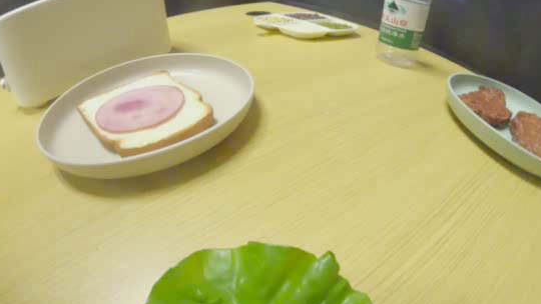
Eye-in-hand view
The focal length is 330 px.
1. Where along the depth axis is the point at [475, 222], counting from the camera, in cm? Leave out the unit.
21.5
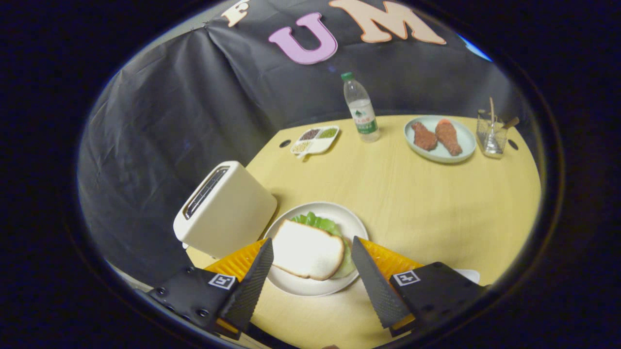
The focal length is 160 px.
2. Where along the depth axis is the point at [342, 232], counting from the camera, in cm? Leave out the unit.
26.4
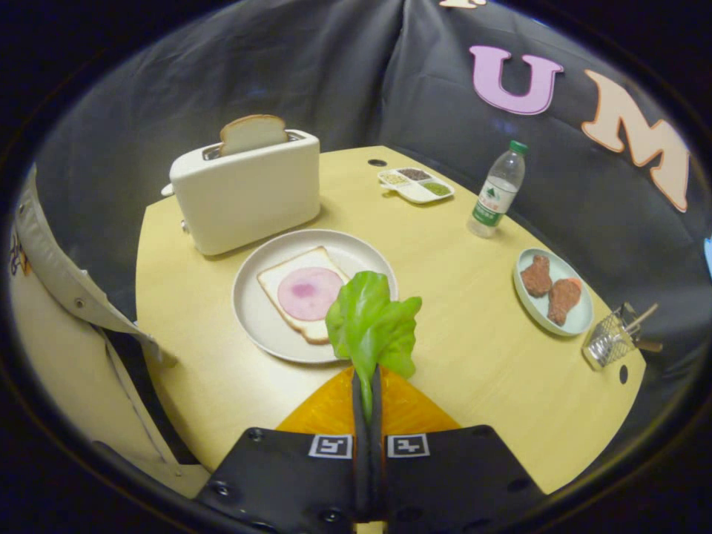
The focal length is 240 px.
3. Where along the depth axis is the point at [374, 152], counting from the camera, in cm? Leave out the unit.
71.9
